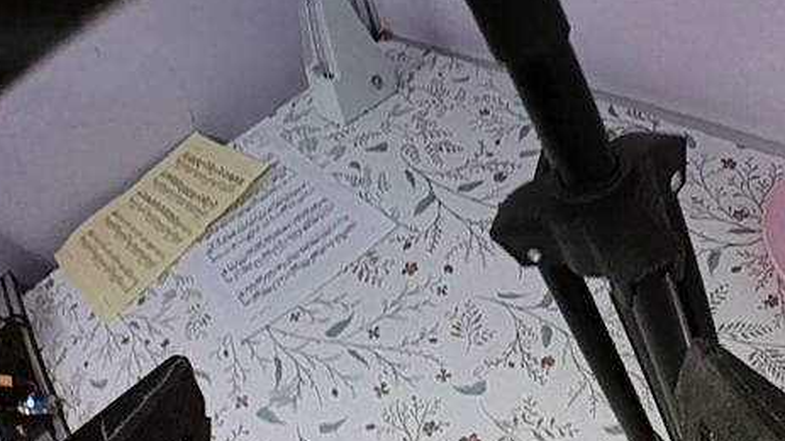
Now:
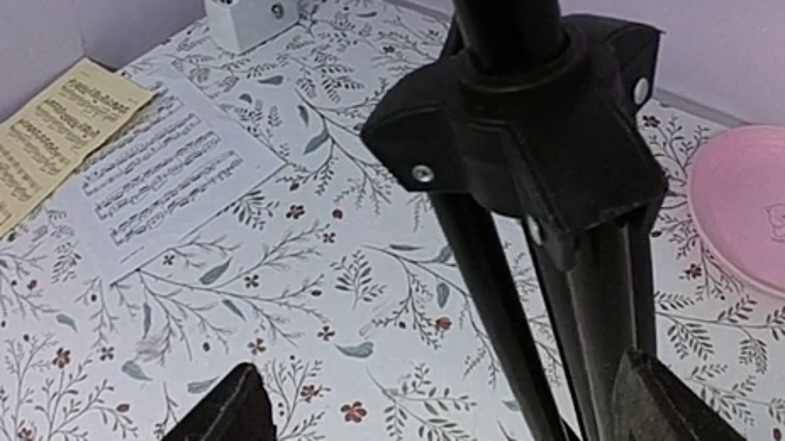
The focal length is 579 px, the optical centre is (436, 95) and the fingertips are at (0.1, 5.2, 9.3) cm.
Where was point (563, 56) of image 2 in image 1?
[615, 174]
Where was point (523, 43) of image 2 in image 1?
[589, 171]
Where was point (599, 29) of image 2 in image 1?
[640, 148]
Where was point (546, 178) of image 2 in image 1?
[609, 253]
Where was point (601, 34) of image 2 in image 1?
[641, 152]
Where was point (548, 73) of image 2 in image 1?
[606, 187]
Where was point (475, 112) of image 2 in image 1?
[564, 216]
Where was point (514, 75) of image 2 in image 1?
[585, 189]
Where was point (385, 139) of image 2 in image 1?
[507, 234]
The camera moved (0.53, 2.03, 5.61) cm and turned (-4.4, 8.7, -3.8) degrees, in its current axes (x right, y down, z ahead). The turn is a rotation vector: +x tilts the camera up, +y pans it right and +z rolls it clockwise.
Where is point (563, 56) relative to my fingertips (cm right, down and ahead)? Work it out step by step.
Same point in image 1: (615, 174)
Lens distortion: too large to triangulate
Estimated depth ≈ 10.1 cm
Right of the camera = (x - centre x) × depth / focal length = (563 - 436) × 10.1 / 579 = 2.2 cm
Down from the camera = (y - centre y) × depth / focal length = (56 - 95) × 10.1 / 579 = -0.7 cm
Offset = (right, down, depth) - fingertips = (2.2, -0.7, 10.1) - (0.1, 5.2, 9.3) = (2.1, -5.9, 0.8) cm
Between the fingers? no
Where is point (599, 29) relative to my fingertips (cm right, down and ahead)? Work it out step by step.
Same point in image 1: (640, 148)
Lens distortion: too large to triangulate
Estimated depth ≈ 11.8 cm
Right of the camera = (x - centre x) × depth / focal length = (599 - 436) × 11.8 / 579 = 3.3 cm
Down from the camera = (y - centre y) × depth / focal length = (29 - 95) × 11.8 / 579 = -1.3 cm
Offset = (right, down, depth) - fingertips = (3.3, -1.3, 11.8) - (0.1, 5.2, 9.3) = (3.2, -6.5, 2.5) cm
Between the fingers? no
